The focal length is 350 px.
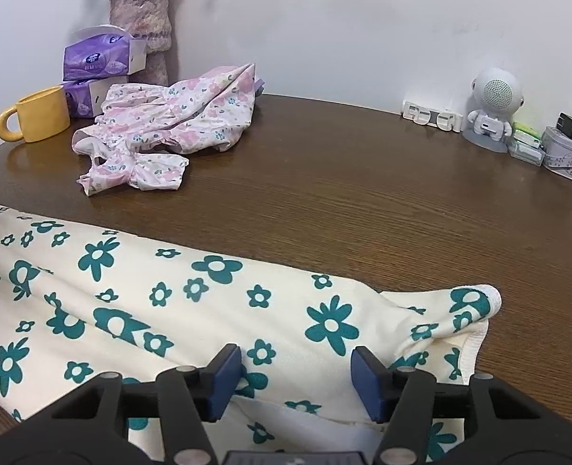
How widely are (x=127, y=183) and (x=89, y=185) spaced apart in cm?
4.3

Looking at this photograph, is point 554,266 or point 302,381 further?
point 554,266

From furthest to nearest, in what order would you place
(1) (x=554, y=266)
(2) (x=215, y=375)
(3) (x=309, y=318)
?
1. (1) (x=554, y=266)
2. (3) (x=309, y=318)
3. (2) (x=215, y=375)

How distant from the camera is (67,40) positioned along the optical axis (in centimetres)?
78.2

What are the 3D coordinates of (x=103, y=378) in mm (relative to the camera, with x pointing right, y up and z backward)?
(-51, -39, -82)

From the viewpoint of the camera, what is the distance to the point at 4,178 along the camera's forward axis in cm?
37.7

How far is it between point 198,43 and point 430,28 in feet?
1.519

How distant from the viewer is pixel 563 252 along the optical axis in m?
0.267

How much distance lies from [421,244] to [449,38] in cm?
44.8

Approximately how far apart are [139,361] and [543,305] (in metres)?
0.271

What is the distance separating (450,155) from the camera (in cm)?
43.6

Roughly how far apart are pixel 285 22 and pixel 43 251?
582 mm

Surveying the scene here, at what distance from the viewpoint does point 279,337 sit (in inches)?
6.67

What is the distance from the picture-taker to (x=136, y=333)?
16.4cm

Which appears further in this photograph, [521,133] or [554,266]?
[521,133]

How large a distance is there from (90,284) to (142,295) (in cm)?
4.0

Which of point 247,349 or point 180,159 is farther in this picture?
point 180,159

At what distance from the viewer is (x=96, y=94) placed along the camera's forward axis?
53.8 cm

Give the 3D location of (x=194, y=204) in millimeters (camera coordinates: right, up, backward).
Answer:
(-79, 26, -301)

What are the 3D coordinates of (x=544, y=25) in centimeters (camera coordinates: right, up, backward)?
(42.5, 36.7, -39.8)

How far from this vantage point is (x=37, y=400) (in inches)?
4.96

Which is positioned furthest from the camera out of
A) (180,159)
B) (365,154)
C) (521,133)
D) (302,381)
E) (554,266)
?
(521,133)

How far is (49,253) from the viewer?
20.6 cm
